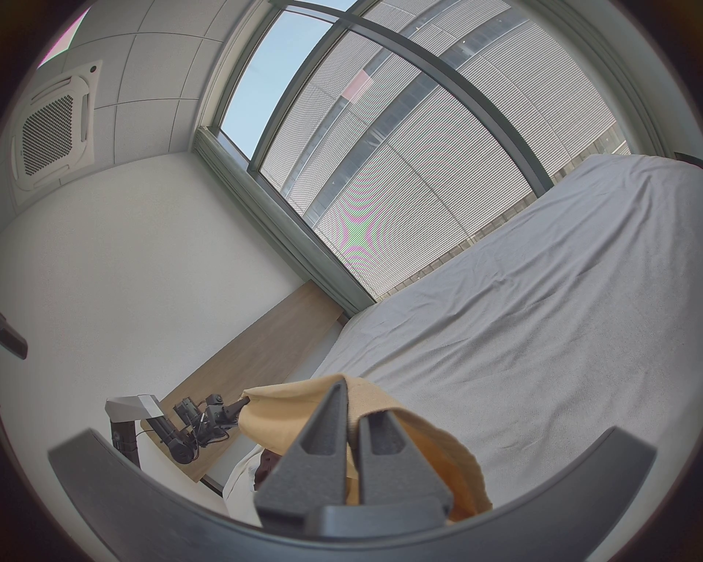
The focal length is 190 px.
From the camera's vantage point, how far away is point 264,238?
1593mm

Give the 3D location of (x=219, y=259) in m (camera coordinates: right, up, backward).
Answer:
(-0.962, 0.163, -1.222)

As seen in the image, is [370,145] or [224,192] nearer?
[370,145]

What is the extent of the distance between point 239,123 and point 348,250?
5.759 feet

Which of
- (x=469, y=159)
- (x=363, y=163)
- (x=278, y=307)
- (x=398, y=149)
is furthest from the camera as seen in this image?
(x=278, y=307)

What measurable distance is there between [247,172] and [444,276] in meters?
1.828

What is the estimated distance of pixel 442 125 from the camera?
0.831 meters

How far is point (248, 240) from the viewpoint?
1.472 m

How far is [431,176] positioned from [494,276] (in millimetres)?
761

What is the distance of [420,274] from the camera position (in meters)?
1.299

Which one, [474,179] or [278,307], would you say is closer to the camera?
[474,179]

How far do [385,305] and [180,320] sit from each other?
127.1 cm

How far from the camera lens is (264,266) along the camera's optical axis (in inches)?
57.31

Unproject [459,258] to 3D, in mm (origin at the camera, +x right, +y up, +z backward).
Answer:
(574, 121, -920)

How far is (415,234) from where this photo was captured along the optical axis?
1.205 meters

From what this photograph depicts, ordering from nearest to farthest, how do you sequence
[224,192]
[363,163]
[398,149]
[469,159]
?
[469,159], [398,149], [363,163], [224,192]

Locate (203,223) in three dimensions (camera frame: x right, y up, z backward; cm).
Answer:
(-118.7, 46.6, -125.1)

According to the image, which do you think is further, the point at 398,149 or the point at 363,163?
the point at 363,163

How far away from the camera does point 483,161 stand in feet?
2.706

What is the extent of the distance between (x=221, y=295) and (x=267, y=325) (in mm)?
371

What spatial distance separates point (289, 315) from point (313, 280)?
0.388 metres

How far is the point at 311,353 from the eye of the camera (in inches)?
48.33

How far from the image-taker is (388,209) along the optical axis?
1211mm
